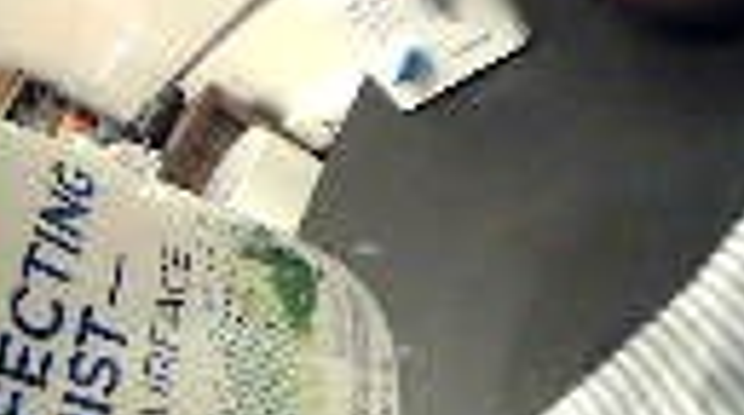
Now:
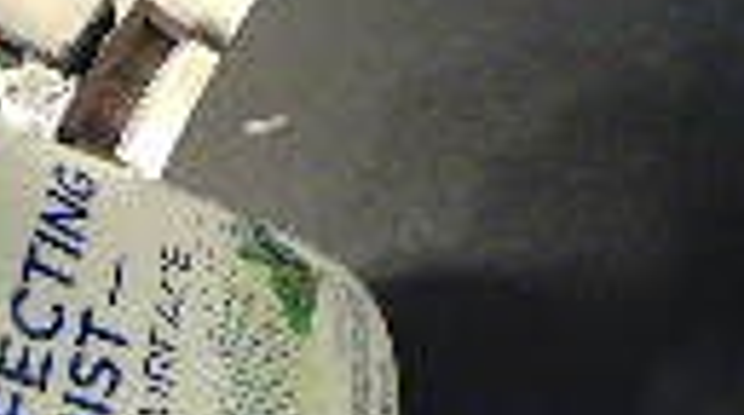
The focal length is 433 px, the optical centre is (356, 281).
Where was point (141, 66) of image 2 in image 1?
[213, 145]
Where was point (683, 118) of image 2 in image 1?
[554, 278]
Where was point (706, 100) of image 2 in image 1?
[564, 271]
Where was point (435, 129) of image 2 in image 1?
[461, 272]
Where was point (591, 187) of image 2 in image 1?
[517, 305]
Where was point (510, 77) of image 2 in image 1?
[493, 251]
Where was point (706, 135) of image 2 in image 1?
[560, 286]
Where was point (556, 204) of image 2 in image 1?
[505, 311]
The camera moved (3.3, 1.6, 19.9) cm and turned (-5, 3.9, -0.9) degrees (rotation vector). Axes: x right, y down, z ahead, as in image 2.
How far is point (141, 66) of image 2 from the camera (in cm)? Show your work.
Same point in image 1: (213, 145)
Lens distortion: too large to triangulate
Depth ~ 89.2 cm
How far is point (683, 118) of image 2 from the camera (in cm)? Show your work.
Same point in image 1: (554, 278)
Lens distortion: too large to triangulate
Depth ~ 8.8 cm
